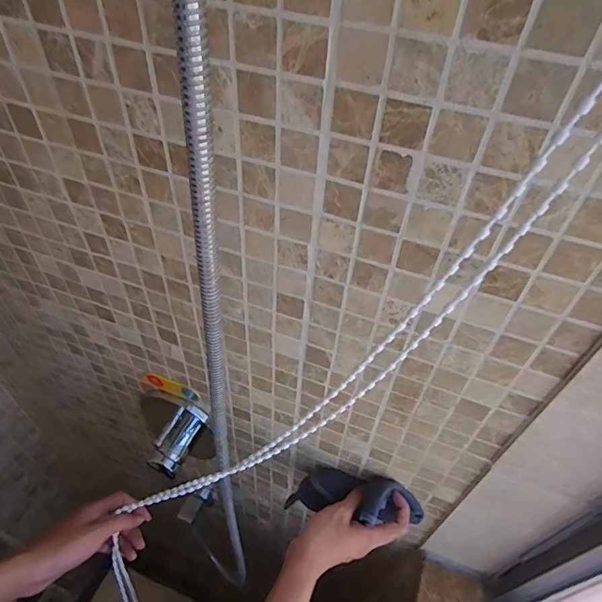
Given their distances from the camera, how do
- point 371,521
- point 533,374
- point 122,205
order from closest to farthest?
point 533,374
point 122,205
point 371,521

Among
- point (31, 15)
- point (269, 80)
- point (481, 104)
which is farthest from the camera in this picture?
point (31, 15)

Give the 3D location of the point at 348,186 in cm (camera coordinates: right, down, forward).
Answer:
(3.0, -7.1, 26.6)

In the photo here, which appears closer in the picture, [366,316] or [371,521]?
[366,316]

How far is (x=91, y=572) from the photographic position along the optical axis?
136.4 cm

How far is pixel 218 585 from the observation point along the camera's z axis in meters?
1.550

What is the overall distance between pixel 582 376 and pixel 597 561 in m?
0.240

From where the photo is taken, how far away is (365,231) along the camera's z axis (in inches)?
11.21

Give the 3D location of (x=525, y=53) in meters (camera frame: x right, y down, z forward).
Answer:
(0.099, -0.109, 0.189)

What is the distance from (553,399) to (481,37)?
0.258 meters

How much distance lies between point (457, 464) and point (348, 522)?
13.8 centimetres

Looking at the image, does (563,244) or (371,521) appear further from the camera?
(371,521)

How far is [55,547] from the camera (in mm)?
441

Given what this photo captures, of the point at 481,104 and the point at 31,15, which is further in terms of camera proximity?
the point at 31,15

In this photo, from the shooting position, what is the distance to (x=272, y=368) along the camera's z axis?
0.440 metres

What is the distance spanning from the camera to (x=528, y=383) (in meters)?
0.324

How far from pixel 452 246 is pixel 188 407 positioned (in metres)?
0.442

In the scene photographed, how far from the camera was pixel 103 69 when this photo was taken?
27.3cm

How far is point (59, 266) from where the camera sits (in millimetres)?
456

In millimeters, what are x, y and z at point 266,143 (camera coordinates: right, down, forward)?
(-22, -98, 268)

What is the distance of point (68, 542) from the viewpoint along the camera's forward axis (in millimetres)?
447

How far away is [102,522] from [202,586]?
131.2 cm

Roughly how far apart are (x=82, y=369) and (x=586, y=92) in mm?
649
